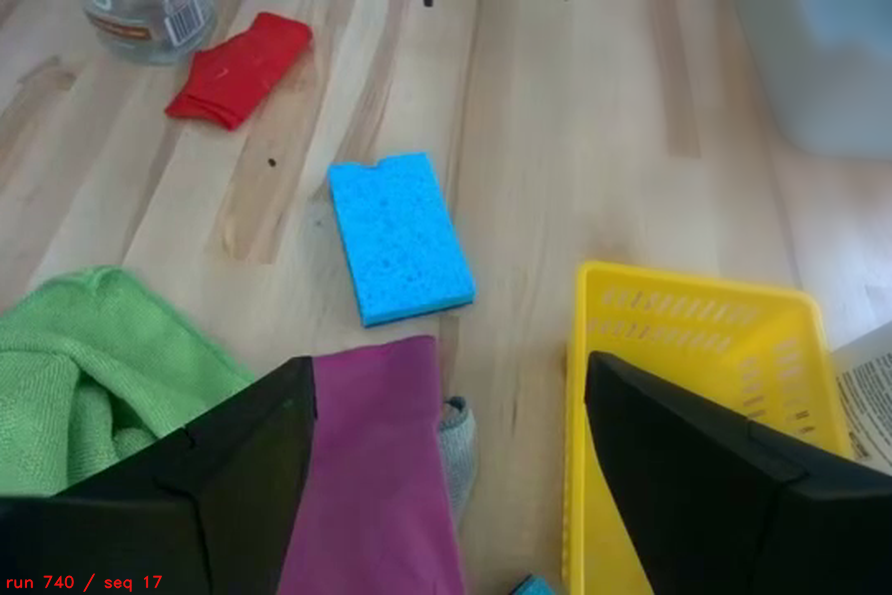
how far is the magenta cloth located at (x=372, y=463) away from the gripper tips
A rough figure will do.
108 millimetres
